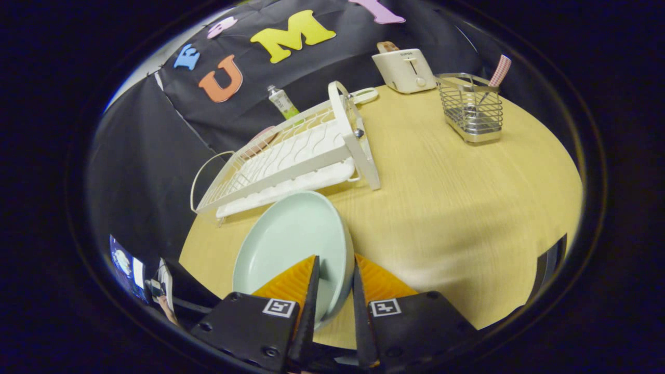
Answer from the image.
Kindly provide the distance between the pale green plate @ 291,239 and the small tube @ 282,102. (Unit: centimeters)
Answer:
52.6 centimeters
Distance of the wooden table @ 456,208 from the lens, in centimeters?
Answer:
14.8 centimeters
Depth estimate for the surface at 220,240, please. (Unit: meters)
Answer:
0.324 meters
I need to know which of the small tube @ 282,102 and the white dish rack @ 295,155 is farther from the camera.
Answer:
the small tube
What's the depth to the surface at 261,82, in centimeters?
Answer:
58.7 centimeters
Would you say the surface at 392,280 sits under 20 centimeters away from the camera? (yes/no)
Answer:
yes
